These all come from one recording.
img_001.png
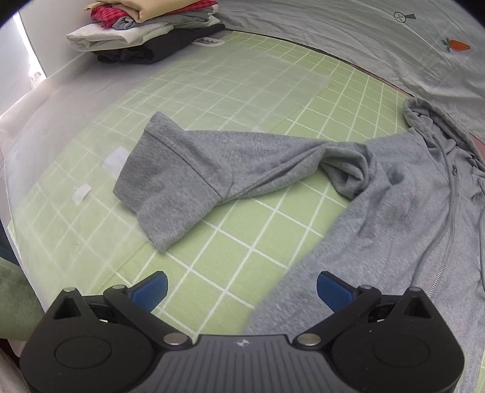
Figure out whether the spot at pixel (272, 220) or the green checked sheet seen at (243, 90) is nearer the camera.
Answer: the spot at pixel (272, 220)
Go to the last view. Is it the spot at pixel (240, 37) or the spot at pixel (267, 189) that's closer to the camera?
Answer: the spot at pixel (267, 189)
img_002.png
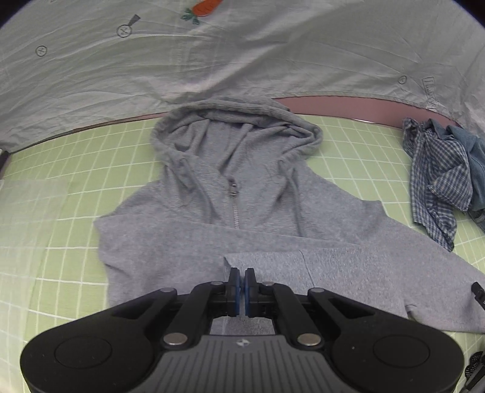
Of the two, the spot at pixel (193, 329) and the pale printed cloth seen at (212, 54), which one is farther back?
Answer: the pale printed cloth seen at (212, 54)
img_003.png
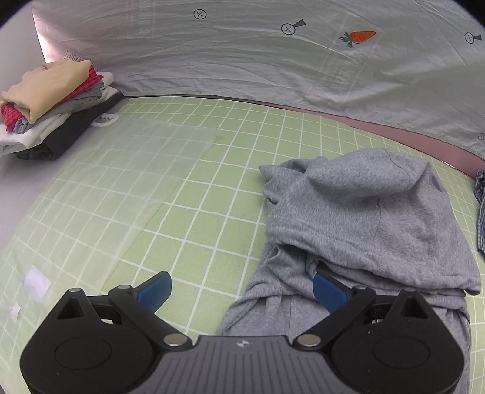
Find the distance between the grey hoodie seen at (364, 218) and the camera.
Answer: about 0.229 metres
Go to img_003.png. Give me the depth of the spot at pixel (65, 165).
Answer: about 0.346 metres
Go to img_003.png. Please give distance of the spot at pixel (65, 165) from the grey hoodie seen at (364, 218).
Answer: about 0.519 metres
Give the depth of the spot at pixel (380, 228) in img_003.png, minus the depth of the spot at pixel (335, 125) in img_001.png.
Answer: -0.070 metres
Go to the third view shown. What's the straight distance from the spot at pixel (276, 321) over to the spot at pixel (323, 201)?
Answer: about 0.131 metres
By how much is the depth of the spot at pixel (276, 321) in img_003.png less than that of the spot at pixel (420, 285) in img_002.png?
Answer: 0.035 metres
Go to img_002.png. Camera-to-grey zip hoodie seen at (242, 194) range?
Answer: about 0.274 metres
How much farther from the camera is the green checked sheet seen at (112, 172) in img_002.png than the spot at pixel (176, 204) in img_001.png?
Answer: 0.104 metres
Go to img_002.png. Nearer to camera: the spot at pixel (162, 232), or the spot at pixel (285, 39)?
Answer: the spot at pixel (162, 232)
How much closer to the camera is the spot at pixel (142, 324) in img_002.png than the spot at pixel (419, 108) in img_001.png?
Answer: 0.258 metres
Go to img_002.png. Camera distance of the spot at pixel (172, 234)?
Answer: about 0.229 metres
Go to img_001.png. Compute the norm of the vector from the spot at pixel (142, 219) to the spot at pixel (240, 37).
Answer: about 0.534 metres
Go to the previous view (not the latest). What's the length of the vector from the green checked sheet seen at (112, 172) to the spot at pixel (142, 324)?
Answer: about 0.315 metres
